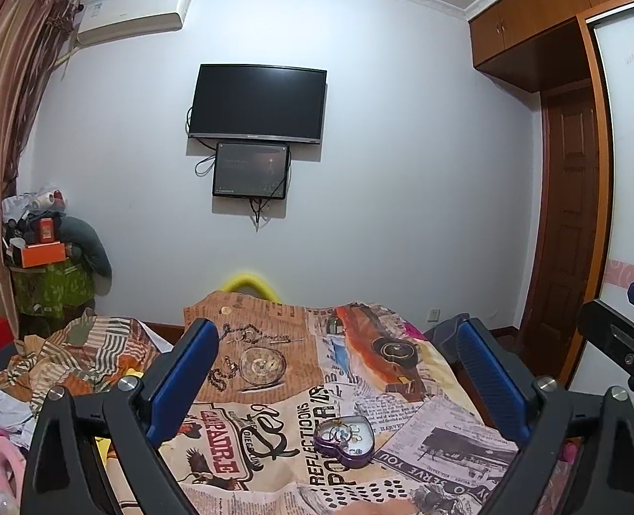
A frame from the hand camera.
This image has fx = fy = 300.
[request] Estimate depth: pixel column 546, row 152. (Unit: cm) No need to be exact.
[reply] 164 cm
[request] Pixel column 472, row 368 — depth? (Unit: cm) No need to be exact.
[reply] 10 cm
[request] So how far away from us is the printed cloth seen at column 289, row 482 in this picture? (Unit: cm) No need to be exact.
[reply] 33 cm
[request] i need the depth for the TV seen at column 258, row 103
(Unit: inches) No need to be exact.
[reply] 55 in
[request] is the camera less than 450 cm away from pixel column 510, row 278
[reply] Yes
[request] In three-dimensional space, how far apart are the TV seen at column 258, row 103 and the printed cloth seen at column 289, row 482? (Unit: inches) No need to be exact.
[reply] 62 in
